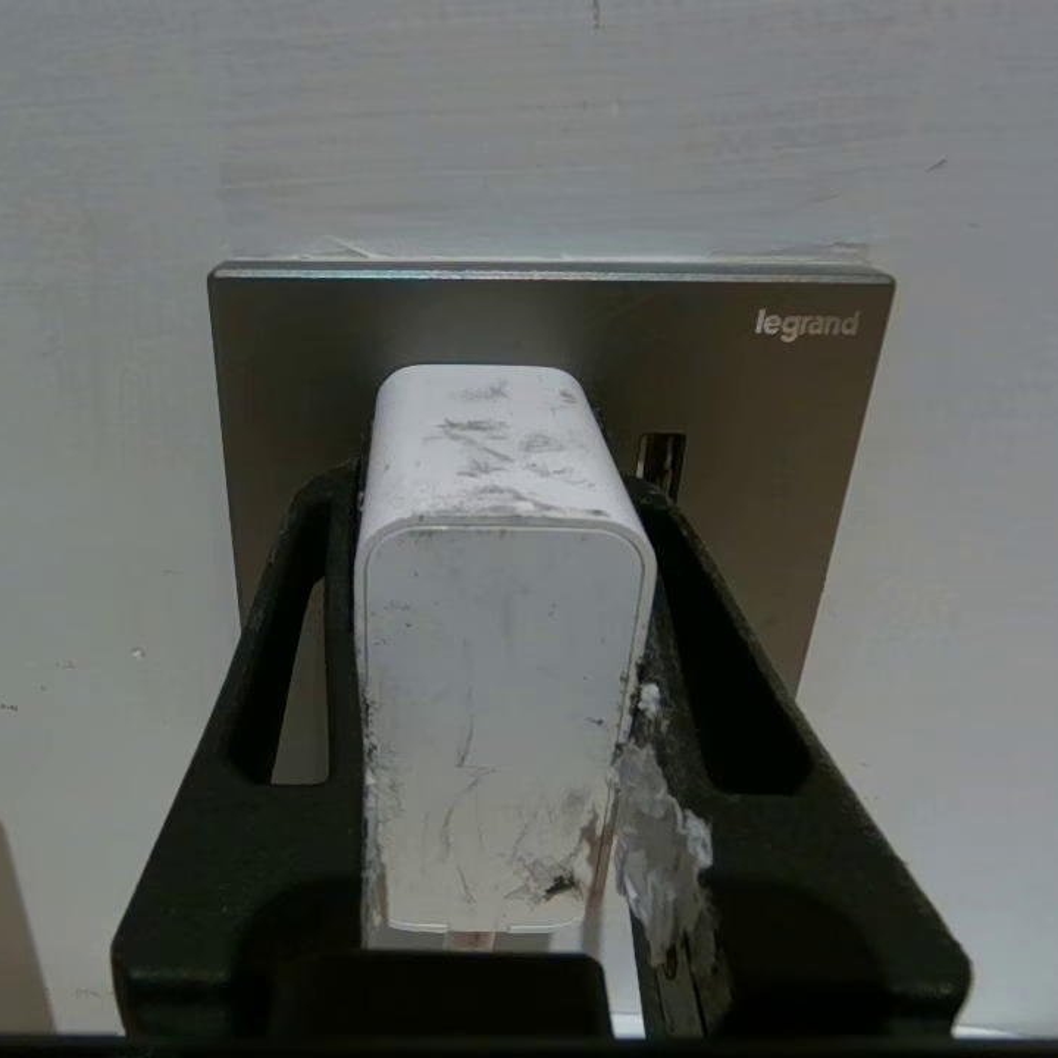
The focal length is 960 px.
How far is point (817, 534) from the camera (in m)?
0.138
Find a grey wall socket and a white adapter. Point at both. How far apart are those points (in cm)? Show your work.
Grey wall socket: at (778, 443), depth: about 13.1 cm
White adapter: at (503, 648), depth: about 10.1 cm
Difference across the image: about 4.8 cm
Depth difference = 13.1 - 10.1 = 3.0 cm
Total distance = sqrt(difference across the image^2 + depth difference^2) = sqrt(4.8^2 + 3.0^2) = 5.7 cm
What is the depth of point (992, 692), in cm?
15.7
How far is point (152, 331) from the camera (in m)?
0.137
